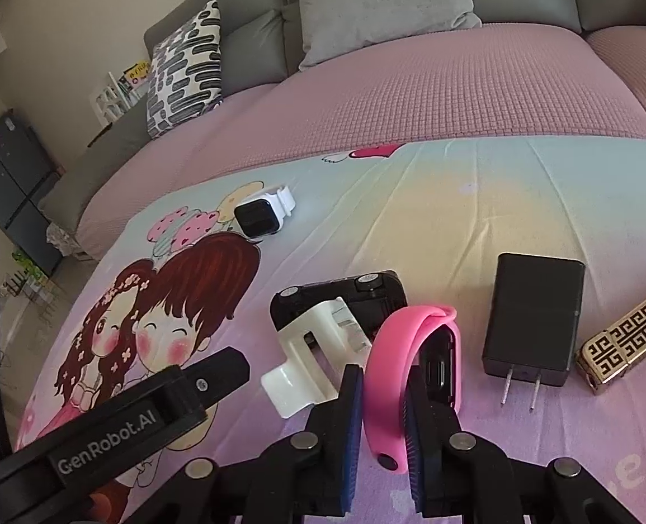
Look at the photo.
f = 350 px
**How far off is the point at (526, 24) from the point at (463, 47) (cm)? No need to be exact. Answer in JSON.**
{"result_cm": 27}

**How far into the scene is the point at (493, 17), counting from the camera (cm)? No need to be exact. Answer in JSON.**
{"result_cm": 54}

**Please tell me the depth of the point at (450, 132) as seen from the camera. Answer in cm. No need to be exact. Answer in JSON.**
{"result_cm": 31}

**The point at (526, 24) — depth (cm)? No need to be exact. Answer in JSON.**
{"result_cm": 50}

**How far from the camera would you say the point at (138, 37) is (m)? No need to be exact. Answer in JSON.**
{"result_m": 1.33}

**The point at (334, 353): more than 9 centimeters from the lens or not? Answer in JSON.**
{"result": true}

